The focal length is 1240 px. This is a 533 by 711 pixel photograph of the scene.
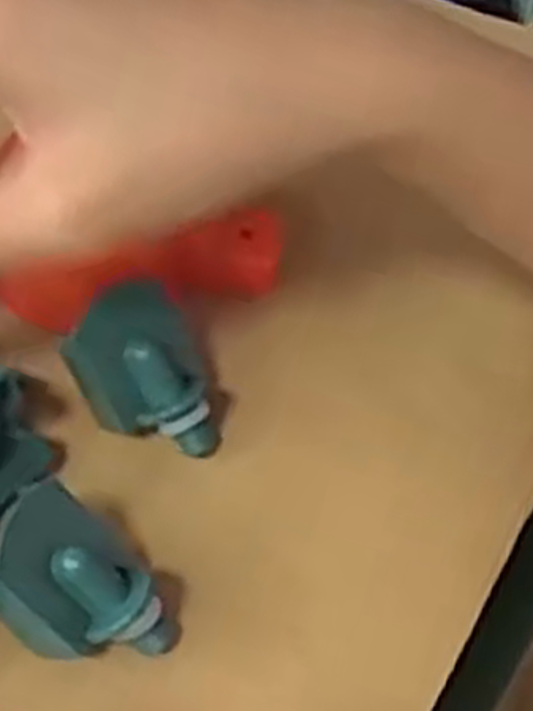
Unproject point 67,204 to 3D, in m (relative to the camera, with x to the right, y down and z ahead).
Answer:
(-0.041, -0.031, 0.250)

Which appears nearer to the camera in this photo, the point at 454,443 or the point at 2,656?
the point at 2,656

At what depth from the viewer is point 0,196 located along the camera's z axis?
0.250m

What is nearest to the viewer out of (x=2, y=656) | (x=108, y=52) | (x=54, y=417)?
(x=108, y=52)

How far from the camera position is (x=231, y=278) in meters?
0.343

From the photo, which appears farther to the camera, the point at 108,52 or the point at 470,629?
the point at 470,629

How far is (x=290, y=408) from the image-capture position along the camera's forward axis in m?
0.324

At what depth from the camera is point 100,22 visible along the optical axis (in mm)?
240

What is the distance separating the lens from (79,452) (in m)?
0.311

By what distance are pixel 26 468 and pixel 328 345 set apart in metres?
0.089

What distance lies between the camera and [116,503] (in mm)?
302

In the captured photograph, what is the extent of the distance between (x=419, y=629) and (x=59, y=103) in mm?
145

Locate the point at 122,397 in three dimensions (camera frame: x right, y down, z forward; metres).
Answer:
(-0.036, 0.010, 0.304)

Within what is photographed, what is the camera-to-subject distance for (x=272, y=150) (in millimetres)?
255

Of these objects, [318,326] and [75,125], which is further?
[318,326]

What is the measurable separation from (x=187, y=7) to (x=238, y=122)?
0.084 ft

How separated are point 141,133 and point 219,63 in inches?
0.81

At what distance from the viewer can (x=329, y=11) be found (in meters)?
0.259

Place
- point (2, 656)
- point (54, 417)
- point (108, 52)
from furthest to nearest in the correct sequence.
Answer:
1. point (54, 417)
2. point (2, 656)
3. point (108, 52)

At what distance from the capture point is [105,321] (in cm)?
30.2

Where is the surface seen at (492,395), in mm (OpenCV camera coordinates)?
(59, 11, 333)

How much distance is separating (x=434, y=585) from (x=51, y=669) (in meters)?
0.093

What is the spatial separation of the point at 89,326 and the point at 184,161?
6.6 centimetres
